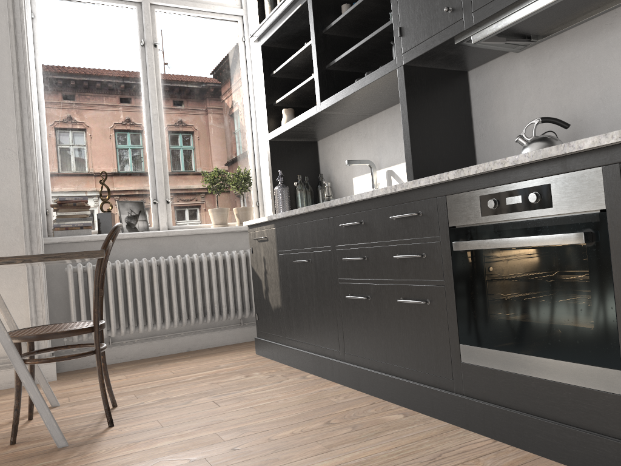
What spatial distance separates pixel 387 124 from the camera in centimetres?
332

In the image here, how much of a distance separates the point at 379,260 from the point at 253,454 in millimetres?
986

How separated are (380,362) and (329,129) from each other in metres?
1.83

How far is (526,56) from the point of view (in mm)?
2382

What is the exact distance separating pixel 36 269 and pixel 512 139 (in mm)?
2985

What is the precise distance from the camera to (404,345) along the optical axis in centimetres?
230

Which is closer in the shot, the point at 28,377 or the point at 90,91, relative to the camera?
the point at 28,377

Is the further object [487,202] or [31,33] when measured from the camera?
[31,33]

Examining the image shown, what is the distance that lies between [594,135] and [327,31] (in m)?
1.70

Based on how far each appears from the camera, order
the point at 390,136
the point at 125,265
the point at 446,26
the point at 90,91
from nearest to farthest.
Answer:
the point at 446,26, the point at 390,136, the point at 125,265, the point at 90,91

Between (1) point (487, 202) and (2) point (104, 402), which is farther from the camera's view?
(2) point (104, 402)

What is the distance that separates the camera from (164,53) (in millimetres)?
4510

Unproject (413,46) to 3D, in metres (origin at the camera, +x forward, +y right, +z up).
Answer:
(2.43, 0.47, 0.86)

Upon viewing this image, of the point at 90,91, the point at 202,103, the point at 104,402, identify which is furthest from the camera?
the point at 202,103

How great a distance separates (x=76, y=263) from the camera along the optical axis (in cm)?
389

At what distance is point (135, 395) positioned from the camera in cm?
292

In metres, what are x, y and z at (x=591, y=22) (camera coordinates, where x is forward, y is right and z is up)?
(2.11, 1.10, 0.84)

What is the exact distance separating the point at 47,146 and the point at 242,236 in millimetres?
1624

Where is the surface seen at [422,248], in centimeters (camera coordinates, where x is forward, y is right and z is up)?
(216, 45, -4)

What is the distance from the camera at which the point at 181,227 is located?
4.47m

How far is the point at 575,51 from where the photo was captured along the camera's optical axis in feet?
7.13

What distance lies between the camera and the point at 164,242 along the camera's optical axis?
4.18 m

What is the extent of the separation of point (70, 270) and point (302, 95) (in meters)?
2.01
